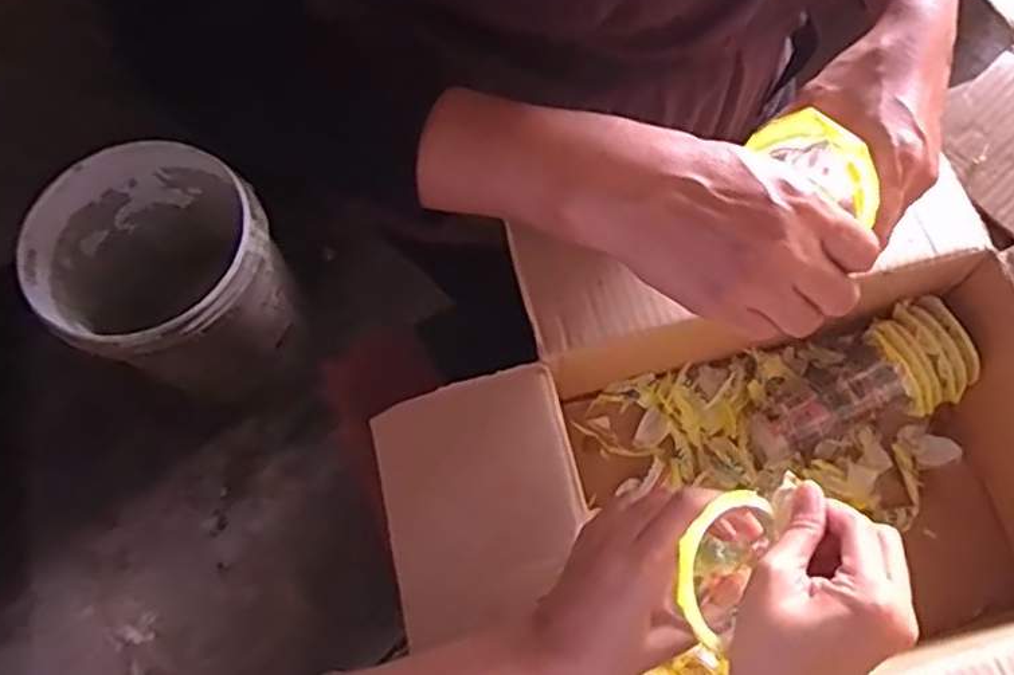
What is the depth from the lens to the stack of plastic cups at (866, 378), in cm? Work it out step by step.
Opposite edges: (755, 445), (967, 333)
Actual size across the line of sight ~ 18.6 cm
Apparent size = sqrt((967 - 755)**2 + (445 - 333)**2) = 240 px
Focal length ~ 790 px
Distance from the camera = focal length * actual size / apparent size = 790 * 18.6 / 240 = 61.2 cm
